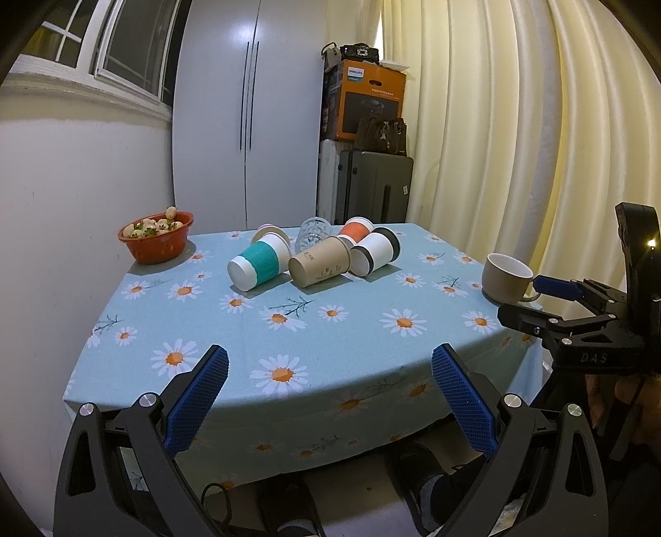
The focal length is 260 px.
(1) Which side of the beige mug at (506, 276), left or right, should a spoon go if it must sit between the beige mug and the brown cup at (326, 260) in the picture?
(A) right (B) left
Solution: B
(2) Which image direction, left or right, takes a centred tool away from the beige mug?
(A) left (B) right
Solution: A
